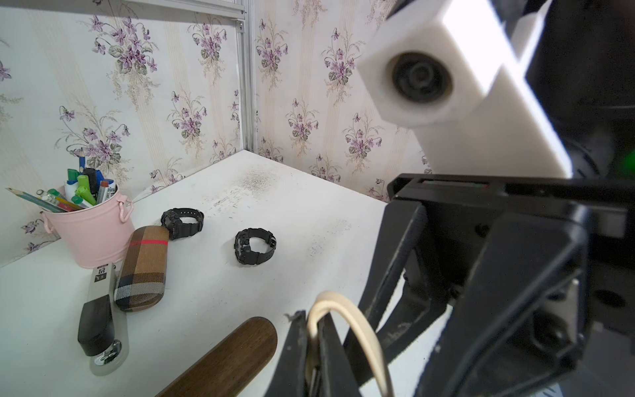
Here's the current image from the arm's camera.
So how long's the plaid cylinder? Use a full sentence.
=> Physically, the plaid cylinder is about 5.8 in in length.
Estimate the real-world distance between the watch near (179, 229) and the plaid cylinder near (140, 290). Use a full sentence.
=> Going straight from the watch near (179, 229) to the plaid cylinder near (140, 290) covers 4.9 in.
What depth does the camera see the watch near (179, 229) at? Use a full sentence.
=> Along the camera's viewing axis, the watch near (179, 229) is 17.1 in out.
Guess how far the plaid cylinder is from the lens. Use a full sentence.
=> The camera sees the plaid cylinder at a depth of 13.0 in.
